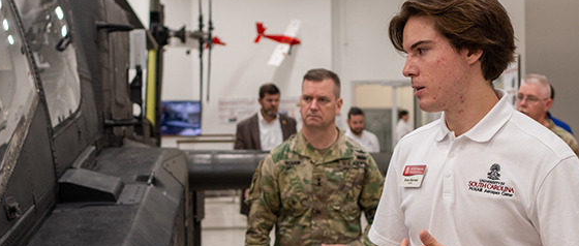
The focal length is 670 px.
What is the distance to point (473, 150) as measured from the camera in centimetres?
153

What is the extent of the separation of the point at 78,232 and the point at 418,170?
1452 mm

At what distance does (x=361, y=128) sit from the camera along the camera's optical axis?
898cm

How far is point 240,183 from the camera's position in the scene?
5199 millimetres

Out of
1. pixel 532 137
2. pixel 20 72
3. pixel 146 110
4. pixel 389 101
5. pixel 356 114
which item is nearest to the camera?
pixel 532 137

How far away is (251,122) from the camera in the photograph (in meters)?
6.85

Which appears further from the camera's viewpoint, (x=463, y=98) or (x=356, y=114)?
(x=356, y=114)

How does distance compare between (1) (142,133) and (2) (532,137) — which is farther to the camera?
(1) (142,133)

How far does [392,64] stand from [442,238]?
40.6 feet

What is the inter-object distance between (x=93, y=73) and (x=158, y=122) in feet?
10.1

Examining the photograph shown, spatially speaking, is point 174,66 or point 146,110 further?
point 174,66

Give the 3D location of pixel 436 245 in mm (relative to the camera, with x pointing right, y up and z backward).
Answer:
(287, -238, -1297)

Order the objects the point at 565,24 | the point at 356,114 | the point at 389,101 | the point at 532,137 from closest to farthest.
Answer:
the point at 532,137 < the point at 565,24 < the point at 356,114 < the point at 389,101

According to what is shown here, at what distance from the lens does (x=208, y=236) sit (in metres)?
9.43

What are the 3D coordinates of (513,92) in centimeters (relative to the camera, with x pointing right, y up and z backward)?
(193, 26, -577)

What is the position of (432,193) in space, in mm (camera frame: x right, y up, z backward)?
(337, -167, -1572)

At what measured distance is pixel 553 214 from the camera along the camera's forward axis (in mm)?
1363

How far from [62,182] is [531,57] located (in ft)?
13.2

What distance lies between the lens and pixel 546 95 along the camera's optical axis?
13.0 feet

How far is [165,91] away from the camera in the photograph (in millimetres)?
14843

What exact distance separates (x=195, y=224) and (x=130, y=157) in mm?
2552

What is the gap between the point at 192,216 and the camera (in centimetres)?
593

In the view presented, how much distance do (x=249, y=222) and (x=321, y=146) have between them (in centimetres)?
49
